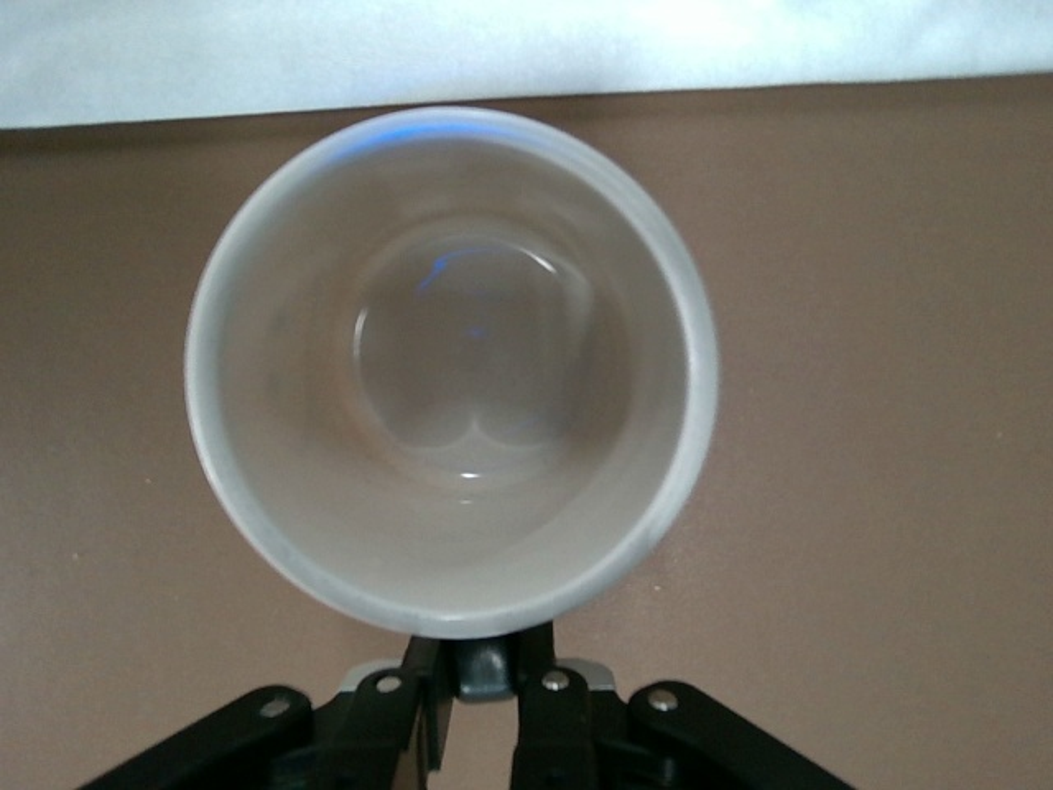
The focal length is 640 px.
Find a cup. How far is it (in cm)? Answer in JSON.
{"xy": [451, 344], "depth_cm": 18.5}
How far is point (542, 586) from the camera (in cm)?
12.0
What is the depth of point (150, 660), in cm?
20.9
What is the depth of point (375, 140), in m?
0.119
